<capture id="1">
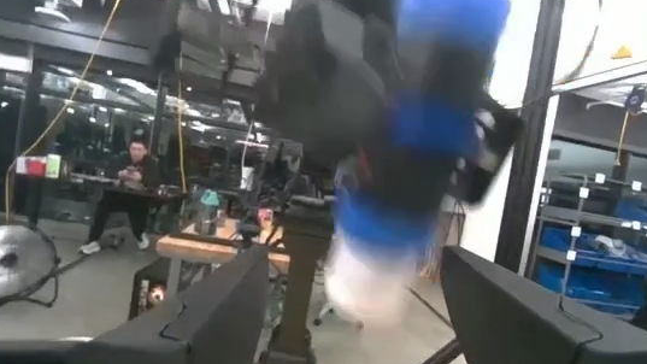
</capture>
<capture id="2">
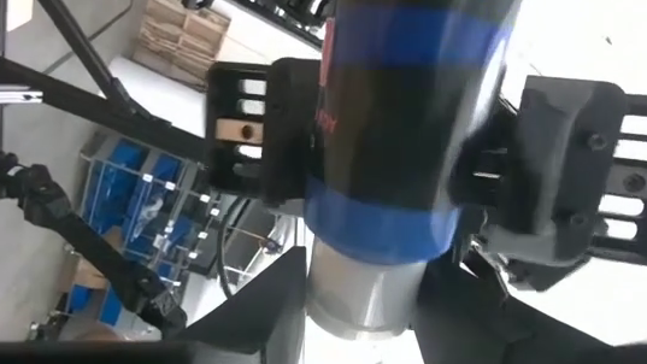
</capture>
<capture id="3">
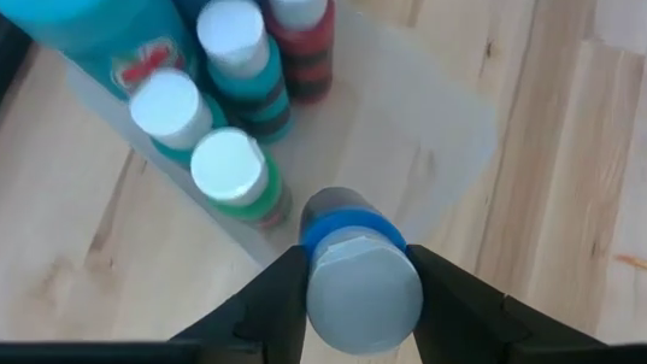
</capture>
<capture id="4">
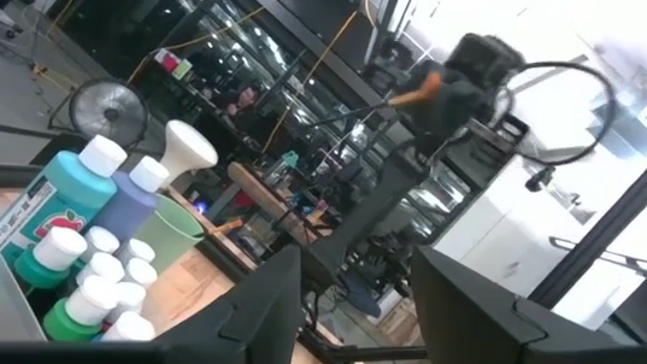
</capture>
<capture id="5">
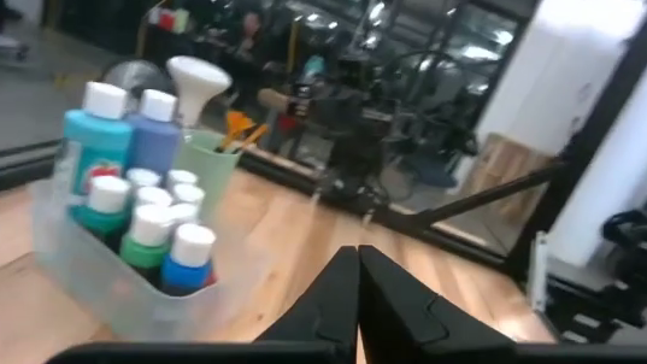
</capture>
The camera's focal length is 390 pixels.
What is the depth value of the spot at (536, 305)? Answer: 0.66 meters
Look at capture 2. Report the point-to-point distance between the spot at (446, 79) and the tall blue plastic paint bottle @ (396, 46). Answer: 0.01 meters
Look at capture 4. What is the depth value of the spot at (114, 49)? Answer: 4.42 meters
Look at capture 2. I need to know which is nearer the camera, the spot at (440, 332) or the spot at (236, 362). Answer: the spot at (236, 362)
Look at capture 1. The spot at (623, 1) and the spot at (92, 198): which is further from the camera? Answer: the spot at (92, 198)
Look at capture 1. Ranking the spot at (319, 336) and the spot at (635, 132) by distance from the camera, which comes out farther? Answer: the spot at (635, 132)
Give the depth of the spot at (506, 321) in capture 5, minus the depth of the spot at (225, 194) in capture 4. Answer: -1.63 meters
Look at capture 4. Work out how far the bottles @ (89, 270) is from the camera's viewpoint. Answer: 0.28 meters
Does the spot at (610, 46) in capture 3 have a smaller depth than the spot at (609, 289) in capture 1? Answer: yes
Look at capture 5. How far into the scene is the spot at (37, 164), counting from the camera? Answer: 0.46 meters
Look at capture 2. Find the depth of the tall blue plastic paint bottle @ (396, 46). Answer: 0.07 meters
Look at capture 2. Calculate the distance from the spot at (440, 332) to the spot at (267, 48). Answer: 5.26 meters
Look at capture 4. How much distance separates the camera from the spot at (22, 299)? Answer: 0.25 meters
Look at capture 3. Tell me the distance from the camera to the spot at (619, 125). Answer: 0.25 meters
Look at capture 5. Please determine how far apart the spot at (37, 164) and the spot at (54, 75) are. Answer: 4.17 meters
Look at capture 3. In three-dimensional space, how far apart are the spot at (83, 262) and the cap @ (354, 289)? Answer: 0.21 meters
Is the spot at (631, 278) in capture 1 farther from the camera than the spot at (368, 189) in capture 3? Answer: yes
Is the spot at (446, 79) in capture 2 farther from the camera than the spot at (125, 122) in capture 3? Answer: no
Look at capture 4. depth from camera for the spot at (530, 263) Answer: 4.05 meters
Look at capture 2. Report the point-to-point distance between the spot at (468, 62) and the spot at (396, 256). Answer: 0.04 meters
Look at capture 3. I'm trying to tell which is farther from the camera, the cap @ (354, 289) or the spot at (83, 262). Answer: the spot at (83, 262)
